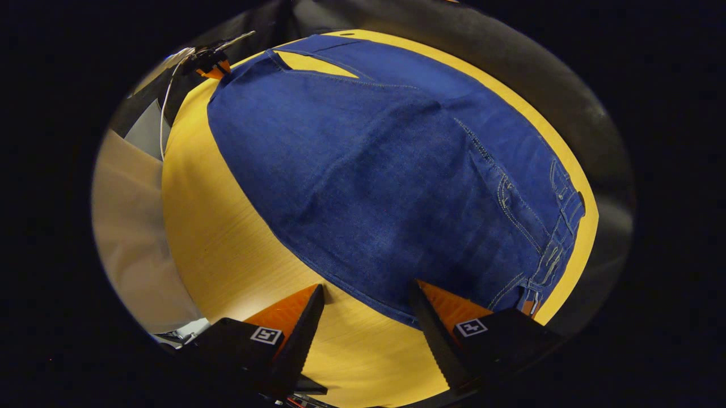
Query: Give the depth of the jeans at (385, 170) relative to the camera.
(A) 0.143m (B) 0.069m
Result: A
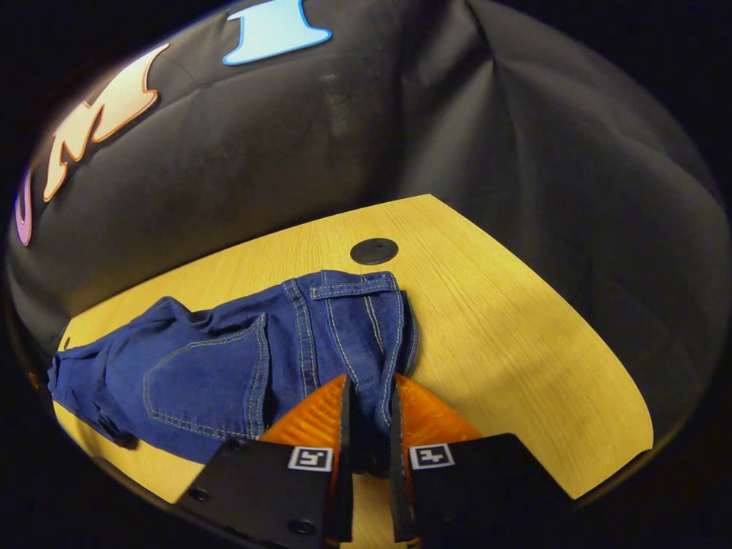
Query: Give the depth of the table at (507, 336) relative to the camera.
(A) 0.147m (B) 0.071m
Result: A
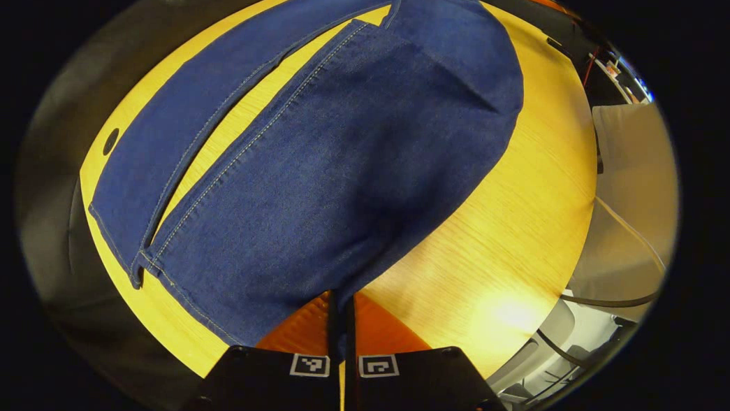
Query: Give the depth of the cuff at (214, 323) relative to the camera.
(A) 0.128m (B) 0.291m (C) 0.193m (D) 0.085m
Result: A
